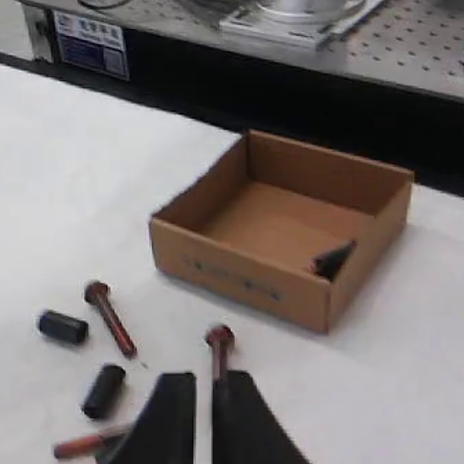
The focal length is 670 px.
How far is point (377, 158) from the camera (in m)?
0.664
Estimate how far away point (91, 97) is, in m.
0.759
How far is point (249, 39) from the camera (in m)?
0.719
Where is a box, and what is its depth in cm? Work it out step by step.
Location: (240, 278)
Edge pixels: (191, 185), (381, 259)
Apparent span = √((381 - 191)² + (259 - 185)²) = 204 px
Physical span ≈ 15.5 cm
Distance from the camera = focal length · physical span / apparent span = 670 · 15.5 / 204 = 50.9 cm
